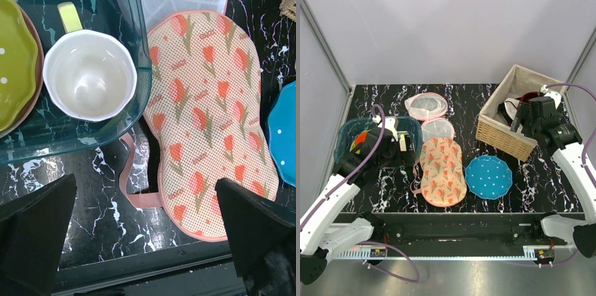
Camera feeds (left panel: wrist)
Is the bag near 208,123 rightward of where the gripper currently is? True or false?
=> true
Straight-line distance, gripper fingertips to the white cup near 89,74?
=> 12.6 centimetres
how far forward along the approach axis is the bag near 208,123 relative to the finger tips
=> 15.0 centimetres
